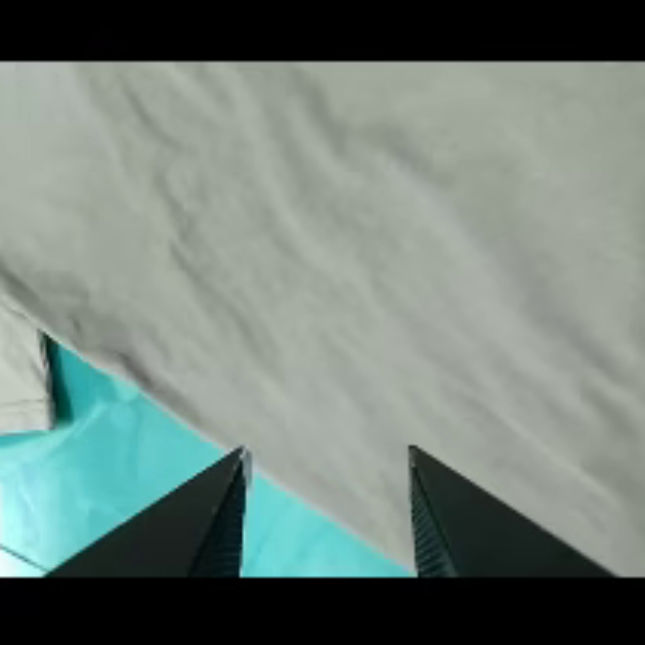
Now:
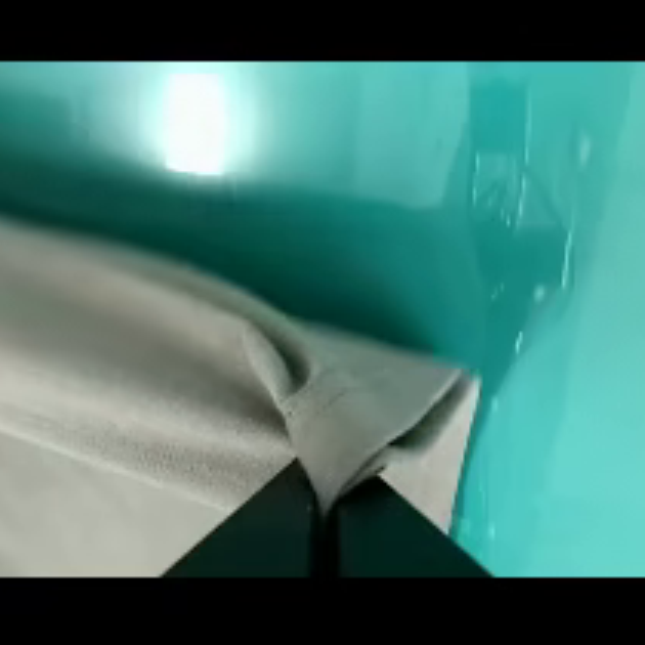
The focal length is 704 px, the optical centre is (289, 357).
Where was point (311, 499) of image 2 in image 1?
on the gripper
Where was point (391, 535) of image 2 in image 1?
on the gripper
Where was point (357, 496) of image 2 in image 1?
on the gripper
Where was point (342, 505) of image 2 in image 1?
on the gripper
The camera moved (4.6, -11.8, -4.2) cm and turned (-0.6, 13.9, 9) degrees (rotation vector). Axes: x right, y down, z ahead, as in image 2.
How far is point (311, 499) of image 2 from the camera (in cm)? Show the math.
Same point in image 1: it moves with the camera, so can't triangulate
Estimated depth ≈ 13.3 cm
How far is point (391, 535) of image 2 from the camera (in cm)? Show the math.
Same point in image 1: it moves with the camera, so can't triangulate
Estimated depth ≈ 12.1 cm
